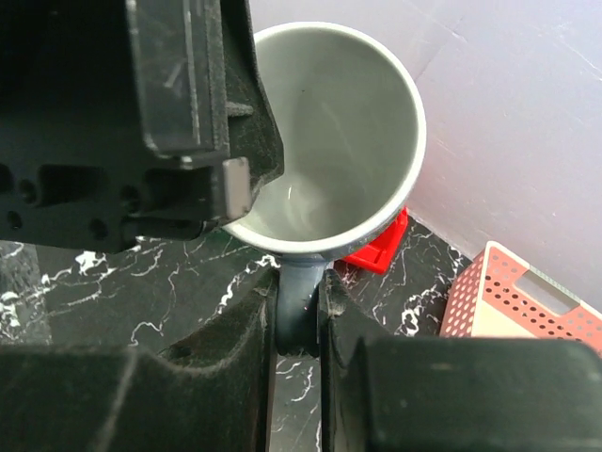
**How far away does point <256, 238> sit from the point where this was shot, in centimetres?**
The camera is 11 centimetres from point <256, 238>.

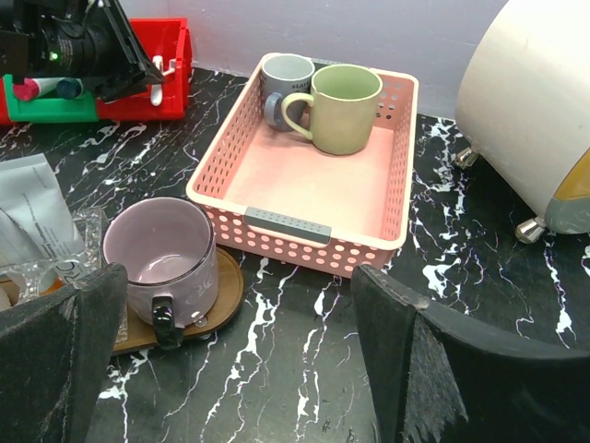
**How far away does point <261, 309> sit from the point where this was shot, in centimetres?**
The camera is 40 centimetres from point <261, 309>.

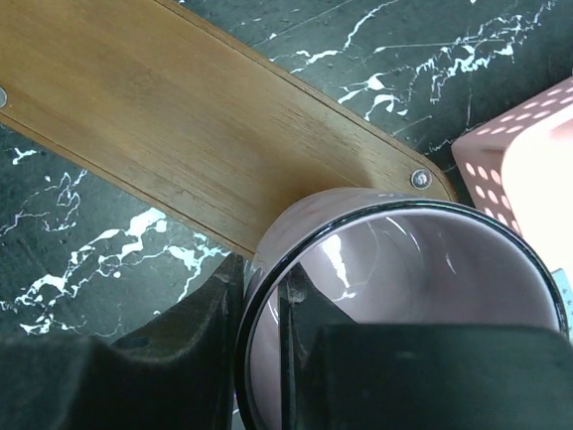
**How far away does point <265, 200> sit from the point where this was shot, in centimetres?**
The camera is 24 centimetres from point <265, 200>.

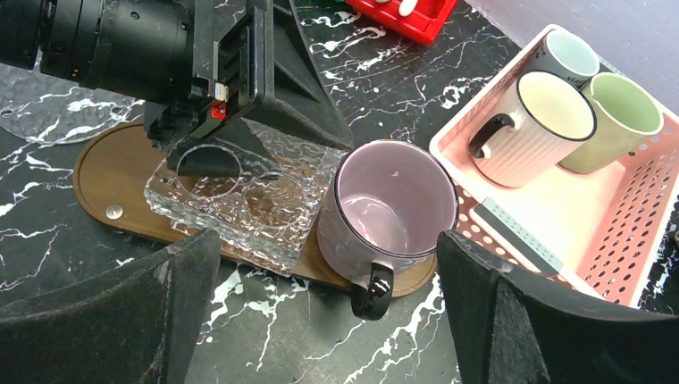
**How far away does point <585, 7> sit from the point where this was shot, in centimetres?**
The camera is 49 centimetres from point <585, 7>.

